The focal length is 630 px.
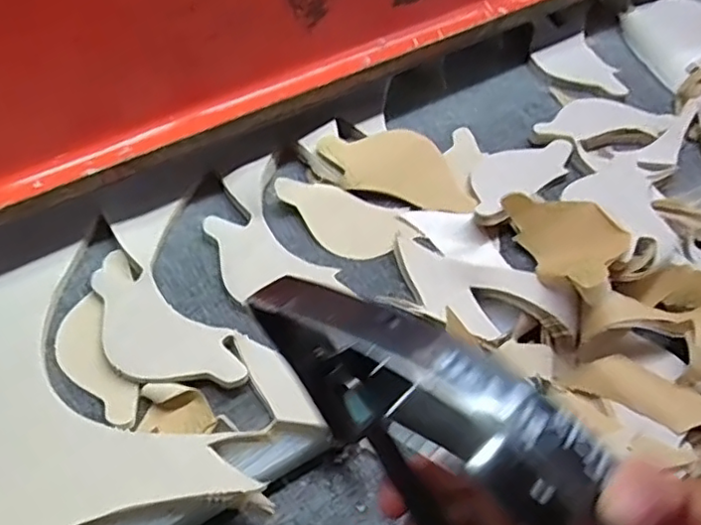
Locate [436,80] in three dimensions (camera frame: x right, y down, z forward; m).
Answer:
(0.098, -0.210, 0.743)

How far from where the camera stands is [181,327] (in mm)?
513

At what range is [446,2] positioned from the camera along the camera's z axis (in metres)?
0.644

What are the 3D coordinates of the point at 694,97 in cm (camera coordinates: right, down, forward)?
(36.3, -17.4, 70.2)

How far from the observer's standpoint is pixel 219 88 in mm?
605

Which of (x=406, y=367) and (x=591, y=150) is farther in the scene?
(x=591, y=150)

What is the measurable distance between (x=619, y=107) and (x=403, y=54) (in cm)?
26.2

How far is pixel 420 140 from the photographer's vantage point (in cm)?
63.7

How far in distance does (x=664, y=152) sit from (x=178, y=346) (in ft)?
1.718

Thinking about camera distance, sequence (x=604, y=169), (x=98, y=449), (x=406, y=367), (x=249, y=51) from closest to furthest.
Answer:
(x=406, y=367), (x=98, y=449), (x=249, y=51), (x=604, y=169)

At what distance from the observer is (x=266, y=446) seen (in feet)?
1.525

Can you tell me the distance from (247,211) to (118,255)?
0.125 metres

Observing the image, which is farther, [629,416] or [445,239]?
[445,239]

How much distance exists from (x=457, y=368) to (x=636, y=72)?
66.1 cm

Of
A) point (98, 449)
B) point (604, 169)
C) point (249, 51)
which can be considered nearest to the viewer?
point (98, 449)

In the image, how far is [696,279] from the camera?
1.857 ft

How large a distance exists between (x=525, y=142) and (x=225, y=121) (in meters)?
0.325

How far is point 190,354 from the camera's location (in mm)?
497

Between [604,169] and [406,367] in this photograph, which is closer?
[406,367]

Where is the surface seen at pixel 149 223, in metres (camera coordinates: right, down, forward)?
(-0.189, -0.036, 0.577)

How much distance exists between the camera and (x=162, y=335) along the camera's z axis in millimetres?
509

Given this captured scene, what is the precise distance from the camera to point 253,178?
601 mm

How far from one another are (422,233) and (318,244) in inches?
3.98
